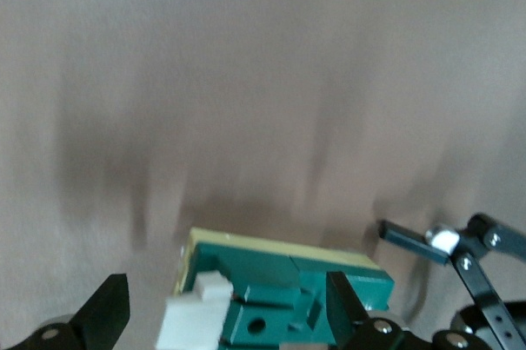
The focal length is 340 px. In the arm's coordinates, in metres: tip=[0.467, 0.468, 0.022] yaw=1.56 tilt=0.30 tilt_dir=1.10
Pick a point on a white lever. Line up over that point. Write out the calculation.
White lever: at (197, 322)
Where the gripper would land: (227, 278)
Offset right in the picture ≈ -0.017 m
Offset up in the picture ≈ -0.005 m
Picture right, in the arm's axes = (cos(yaw), sin(yaw)) = (cos(1.56), sin(1.56)) = (0.011, 1.000)
Picture up, in the arm's axes = (-sin(yaw), cos(yaw)) = (-1.000, 0.011)
Move = offset right * picture right + offset up * picture up = -0.017 * (0.011, 1.000) + (-0.005) * (-1.000, 0.011) = (0.005, -0.017) m
New position = tip + move = (0.467, 0.468) + (0.005, -0.017) = (0.472, 0.451) m
Distance to move = sqrt(0.005^2 + (-0.017)^2) = 0.018 m
Lined up to begin with (within 0.02 m)? 0.018 < 0.02, so yes
